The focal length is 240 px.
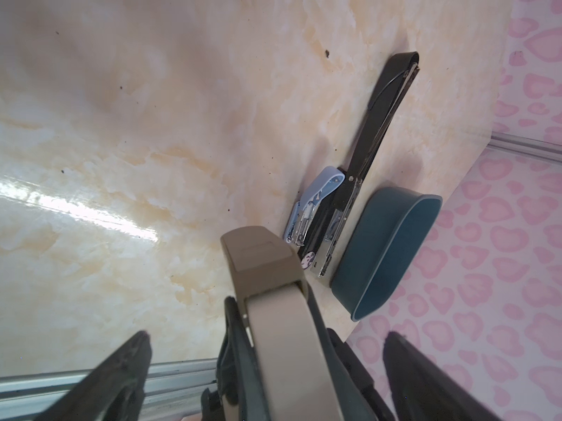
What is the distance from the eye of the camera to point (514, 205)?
2.257 ft

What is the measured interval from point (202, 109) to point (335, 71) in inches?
5.75

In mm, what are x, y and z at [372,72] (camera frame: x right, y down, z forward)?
(104, -149, 280)

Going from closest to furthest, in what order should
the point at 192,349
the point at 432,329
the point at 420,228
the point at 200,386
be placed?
the point at 192,349
the point at 200,386
the point at 420,228
the point at 432,329

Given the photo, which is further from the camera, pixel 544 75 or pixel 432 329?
pixel 432 329

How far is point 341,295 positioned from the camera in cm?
44.2

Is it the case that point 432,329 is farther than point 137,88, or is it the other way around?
point 432,329

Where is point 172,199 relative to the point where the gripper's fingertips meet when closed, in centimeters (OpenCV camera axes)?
(-8.4, -6.0, 9.9)

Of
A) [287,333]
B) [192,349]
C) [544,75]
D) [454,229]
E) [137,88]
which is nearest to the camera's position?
[287,333]

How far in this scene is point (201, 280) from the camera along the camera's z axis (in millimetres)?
254

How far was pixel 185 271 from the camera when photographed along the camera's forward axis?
234mm

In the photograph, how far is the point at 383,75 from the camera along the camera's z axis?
0.940ft

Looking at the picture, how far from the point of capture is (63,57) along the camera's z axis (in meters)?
0.119

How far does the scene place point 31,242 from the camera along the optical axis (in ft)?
0.472

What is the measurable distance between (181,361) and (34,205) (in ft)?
0.798

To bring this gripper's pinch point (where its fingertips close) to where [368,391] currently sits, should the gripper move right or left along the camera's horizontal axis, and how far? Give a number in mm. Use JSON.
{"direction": "right", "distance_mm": 60}

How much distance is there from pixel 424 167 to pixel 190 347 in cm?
52.3

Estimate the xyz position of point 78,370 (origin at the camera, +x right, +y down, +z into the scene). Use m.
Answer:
(-0.189, 0.139, 0.205)

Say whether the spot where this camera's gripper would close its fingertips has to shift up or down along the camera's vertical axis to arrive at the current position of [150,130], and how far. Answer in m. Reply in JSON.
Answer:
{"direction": "up", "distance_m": 0.104}

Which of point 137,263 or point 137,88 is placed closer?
point 137,88

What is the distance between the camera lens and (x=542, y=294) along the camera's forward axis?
0.610 metres

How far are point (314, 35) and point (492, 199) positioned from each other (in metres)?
0.769

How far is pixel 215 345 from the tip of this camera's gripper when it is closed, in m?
0.276

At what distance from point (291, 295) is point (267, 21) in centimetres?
18.9

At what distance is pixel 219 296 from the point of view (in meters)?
0.283

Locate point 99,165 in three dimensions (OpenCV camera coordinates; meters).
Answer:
(-0.122, -0.029, 0.150)

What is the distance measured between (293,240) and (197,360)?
0.655 ft
